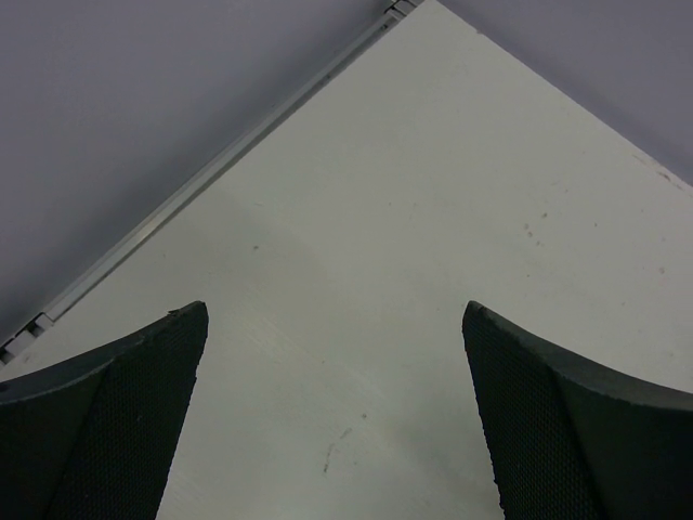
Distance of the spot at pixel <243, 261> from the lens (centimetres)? It's about 41.7 centimetres away.
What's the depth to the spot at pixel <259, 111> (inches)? It's about 19.8 inches away.
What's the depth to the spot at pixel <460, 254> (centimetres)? It's about 47.0 centimetres away.
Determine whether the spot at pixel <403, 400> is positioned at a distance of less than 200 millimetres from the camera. No
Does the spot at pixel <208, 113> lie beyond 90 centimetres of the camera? No
